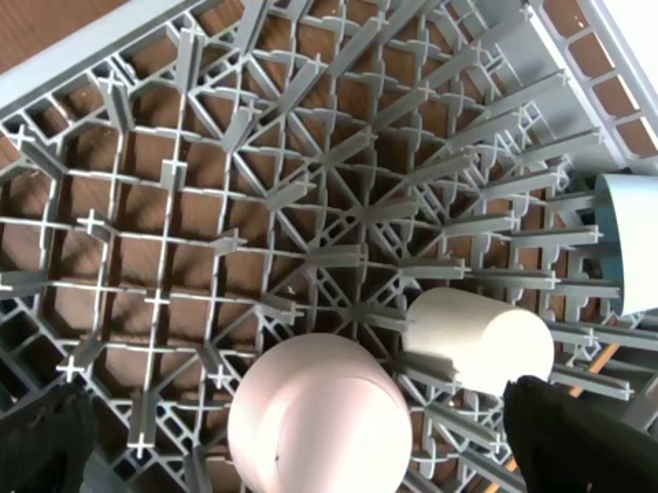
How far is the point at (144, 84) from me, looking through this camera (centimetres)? approx. 30.4 centimetres
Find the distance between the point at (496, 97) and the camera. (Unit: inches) approx. 16.1 inches
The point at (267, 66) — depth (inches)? approx. 13.4 inches
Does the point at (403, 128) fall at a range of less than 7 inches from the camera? no
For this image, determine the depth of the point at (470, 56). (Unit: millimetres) approx. 365 millimetres
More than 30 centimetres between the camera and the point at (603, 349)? yes
